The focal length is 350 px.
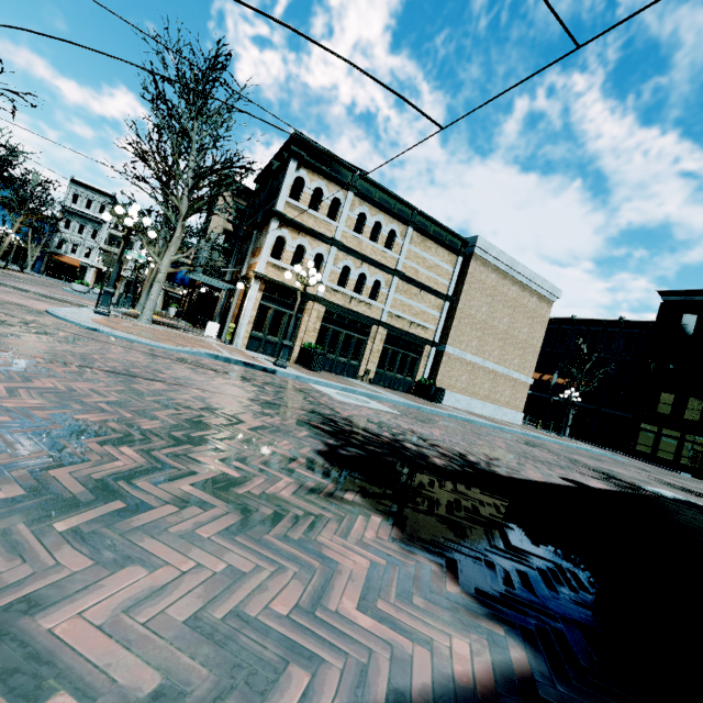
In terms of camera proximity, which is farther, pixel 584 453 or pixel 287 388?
pixel 584 453

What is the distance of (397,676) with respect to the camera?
1235 mm

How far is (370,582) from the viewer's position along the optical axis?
172 centimetres

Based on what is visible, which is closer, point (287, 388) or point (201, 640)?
point (201, 640)

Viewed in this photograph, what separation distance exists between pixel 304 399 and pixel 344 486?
170 inches

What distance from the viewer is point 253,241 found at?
1795 cm

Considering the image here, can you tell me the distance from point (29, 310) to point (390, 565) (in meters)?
10.2

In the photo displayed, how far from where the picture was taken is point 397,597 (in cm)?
167

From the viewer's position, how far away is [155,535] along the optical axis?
5.24ft

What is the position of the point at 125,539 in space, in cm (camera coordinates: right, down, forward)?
(-97, 81, 151)

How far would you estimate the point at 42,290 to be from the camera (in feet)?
55.1

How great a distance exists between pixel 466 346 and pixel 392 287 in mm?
6944

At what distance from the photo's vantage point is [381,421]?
732 centimetres

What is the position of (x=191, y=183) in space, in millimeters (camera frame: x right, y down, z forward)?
(-6074, -6367, 13359)

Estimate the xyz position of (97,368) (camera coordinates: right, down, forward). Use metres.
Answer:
(-3.23, 0.22, 4.46)

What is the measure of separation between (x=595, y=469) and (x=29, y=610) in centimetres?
1310

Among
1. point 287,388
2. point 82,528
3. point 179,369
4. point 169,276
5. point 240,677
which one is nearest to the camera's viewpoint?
point 240,677

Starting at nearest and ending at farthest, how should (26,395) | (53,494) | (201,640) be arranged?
1. (201,640)
2. (53,494)
3. (26,395)

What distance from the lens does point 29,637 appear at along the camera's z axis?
3.28 feet

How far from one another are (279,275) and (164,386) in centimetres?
1205

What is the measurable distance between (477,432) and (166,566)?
36.3 feet

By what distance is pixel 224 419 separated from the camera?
152 inches

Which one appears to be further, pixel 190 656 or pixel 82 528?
pixel 82 528
